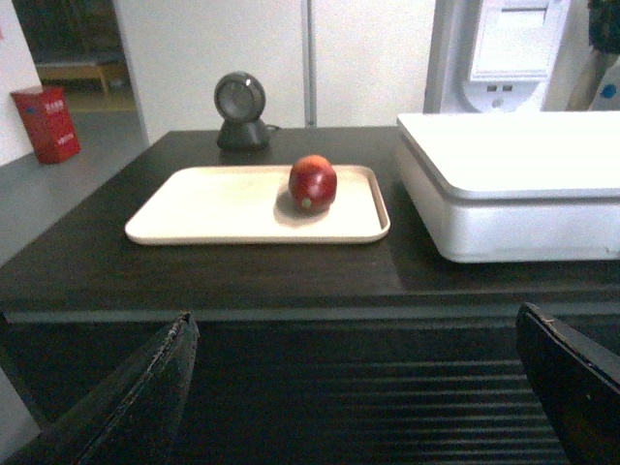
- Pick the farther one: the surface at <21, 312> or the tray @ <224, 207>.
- The tray @ <224, 207>
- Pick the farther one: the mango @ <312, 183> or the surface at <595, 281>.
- The mango @ <312, 183>
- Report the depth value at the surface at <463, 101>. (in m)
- About 0.635 m
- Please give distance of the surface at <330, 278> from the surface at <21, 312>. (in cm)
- About 29.4 cm
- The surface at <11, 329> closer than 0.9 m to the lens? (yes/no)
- Yes
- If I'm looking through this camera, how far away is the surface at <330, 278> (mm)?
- About 376 mm
